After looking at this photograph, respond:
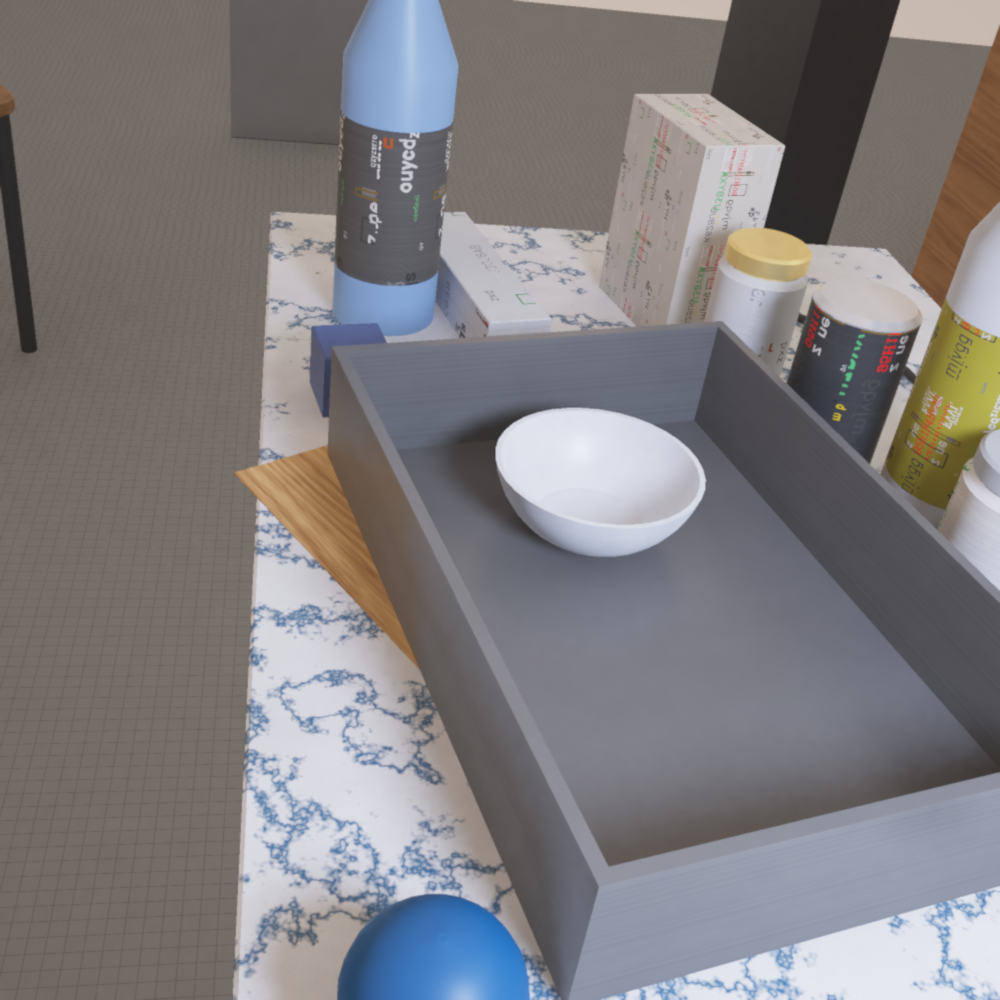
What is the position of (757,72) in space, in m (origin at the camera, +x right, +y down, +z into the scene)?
(0.378, -0.628, 1.742)

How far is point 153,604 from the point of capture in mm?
1655

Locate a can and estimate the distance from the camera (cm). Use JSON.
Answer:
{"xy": [854, 356], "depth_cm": 70.3}

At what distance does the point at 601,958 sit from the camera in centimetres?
43.4

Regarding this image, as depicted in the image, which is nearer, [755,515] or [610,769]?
[610,769]

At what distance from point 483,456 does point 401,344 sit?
0.301 ft

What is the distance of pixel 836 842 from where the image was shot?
44.5 cm

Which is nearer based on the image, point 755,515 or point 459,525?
point 459,525

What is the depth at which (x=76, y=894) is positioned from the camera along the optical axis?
1273mm

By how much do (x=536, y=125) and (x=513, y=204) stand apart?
25.60 inches

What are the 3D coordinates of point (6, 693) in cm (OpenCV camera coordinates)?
(-62.0, 24.3, 149.1)

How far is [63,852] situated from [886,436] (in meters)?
0.995

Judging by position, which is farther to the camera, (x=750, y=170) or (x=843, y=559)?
(x=750, y=170)

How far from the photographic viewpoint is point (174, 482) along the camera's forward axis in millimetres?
1891

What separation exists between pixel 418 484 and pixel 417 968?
14.30 inches

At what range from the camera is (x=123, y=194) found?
9.103 feet

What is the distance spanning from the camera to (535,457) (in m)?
0.709

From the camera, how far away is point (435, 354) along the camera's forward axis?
70.5 centimetres

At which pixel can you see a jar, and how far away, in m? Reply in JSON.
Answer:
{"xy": [761, 290], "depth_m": 0.778}
